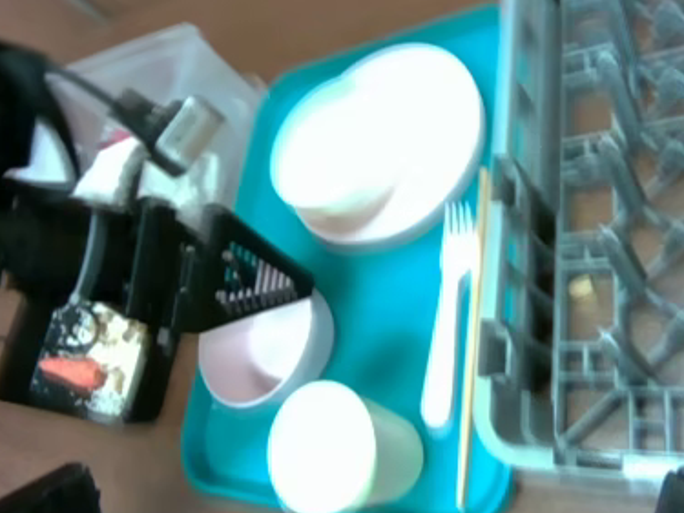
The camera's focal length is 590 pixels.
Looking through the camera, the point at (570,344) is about 13.6 inches away.
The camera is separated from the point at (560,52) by 16.7 inches.
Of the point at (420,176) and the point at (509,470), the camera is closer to the point at (509,470).
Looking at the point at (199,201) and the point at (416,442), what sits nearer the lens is the point at (416,442).
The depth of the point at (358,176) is 18.9 inches.
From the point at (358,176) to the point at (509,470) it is 9.9 inches.
